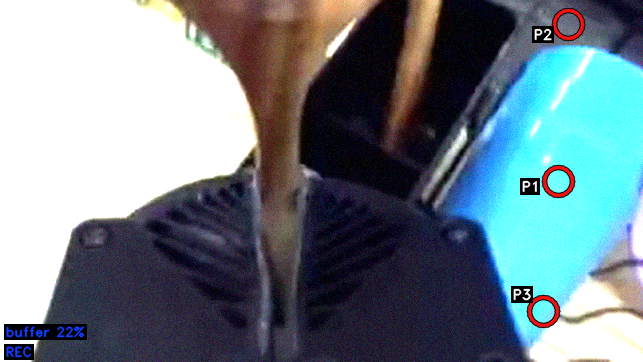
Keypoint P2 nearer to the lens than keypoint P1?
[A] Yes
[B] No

B

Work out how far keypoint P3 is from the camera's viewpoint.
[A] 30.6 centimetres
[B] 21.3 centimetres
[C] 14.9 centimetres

A

